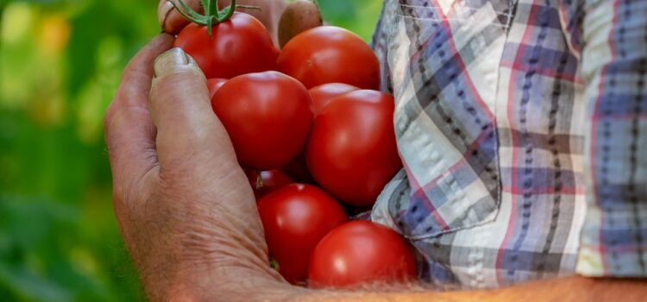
Judging by the image, how wide do you think the red tomato seen at (354, 147) is in cm? Leave out the unit. Answer: 6
